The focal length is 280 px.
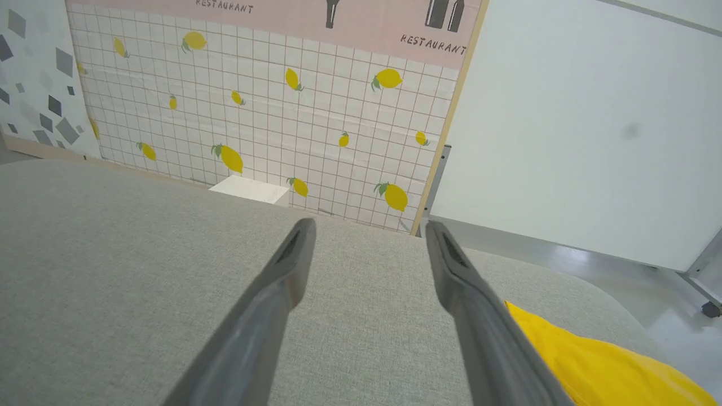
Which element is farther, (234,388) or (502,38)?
(502,38)

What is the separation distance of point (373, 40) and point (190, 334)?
769 millimetres

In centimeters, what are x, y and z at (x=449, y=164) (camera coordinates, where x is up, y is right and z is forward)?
(14.0, 32.3, 102.4)

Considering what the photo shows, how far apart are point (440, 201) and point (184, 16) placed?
1.033 m

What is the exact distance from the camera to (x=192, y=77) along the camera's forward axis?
85.8 cm

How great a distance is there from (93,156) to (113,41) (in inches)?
18.43

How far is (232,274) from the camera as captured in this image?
0.296 m

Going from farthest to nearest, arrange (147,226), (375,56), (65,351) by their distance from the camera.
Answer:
(375,56) → (147,226) → (65,351)

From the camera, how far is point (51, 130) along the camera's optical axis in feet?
3.392

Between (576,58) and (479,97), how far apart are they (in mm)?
295

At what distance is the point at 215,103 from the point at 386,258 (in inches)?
32.17

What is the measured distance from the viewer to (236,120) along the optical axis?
35.44 inches

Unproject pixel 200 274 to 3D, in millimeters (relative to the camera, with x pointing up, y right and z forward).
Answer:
(-76, -168, 288)

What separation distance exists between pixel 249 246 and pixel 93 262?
0.503ft

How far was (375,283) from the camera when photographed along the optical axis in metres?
0.326

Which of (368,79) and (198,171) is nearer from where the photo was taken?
(368,79)

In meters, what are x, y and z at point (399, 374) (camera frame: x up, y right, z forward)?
(-0.145, 0.032, 0.233)

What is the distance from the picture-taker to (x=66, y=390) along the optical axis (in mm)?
179

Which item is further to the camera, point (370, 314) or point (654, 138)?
point (654, 138)

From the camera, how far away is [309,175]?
94.4 cm

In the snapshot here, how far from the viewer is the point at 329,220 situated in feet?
1.475

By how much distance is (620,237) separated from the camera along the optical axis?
1.043m

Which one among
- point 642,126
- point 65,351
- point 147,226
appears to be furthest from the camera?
point 642,126
